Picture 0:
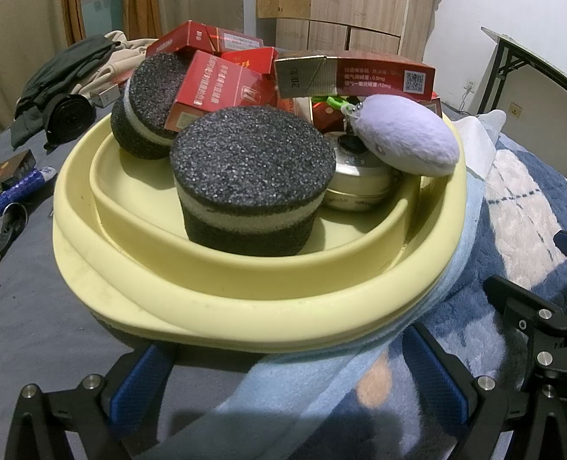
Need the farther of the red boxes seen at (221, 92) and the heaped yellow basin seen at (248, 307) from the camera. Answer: The red boxes
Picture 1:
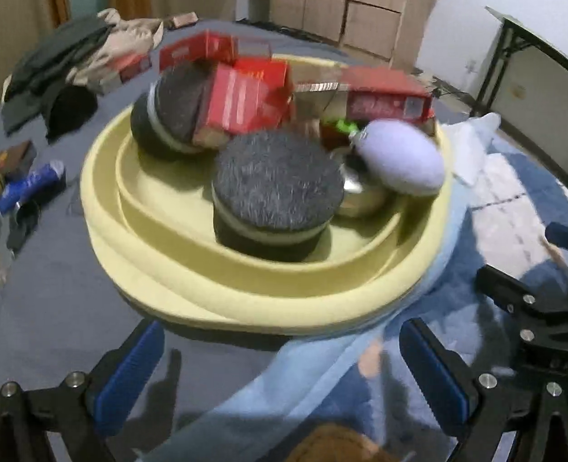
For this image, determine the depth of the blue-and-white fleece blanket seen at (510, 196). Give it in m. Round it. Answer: 0.20 m
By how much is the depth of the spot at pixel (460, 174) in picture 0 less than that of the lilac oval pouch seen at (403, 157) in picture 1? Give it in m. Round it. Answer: 0.03 m
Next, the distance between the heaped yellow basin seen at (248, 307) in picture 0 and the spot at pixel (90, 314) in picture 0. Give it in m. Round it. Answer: 0.10 m
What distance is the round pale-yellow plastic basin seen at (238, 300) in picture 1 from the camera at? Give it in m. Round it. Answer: 0.11 m
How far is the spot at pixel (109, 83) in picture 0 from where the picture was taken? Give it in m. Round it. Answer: 0.27 m
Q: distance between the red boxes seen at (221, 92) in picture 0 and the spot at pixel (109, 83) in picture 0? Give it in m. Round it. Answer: 0.30 m
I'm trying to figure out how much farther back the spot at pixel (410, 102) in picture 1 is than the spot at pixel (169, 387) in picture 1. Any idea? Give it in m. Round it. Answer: 0.03 m
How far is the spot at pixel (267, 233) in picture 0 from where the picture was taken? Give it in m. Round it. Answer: 0.09 m
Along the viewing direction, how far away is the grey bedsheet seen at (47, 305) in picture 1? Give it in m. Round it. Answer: 0.13 m
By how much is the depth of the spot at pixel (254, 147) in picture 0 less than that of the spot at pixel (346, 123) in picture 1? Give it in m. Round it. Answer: 0.06 m
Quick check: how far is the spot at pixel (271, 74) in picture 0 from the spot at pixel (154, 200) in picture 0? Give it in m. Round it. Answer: 0.10 m
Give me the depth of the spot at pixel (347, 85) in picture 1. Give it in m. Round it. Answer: 0.14 m
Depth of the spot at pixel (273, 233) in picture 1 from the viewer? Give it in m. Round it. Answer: 0.12 m
